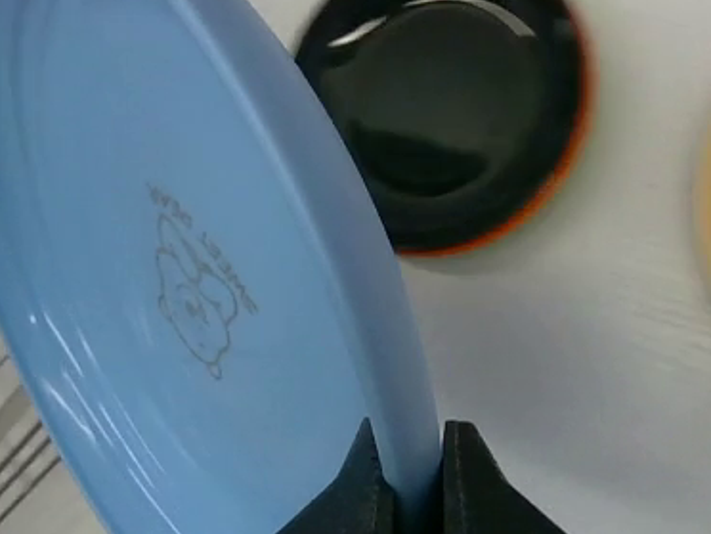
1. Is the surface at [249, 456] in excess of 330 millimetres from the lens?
no
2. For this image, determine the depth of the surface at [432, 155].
It's about 360 millimetres away.
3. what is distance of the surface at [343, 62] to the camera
I'd say 382 millimetres.
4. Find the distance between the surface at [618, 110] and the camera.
Roughly 341 millimetres.
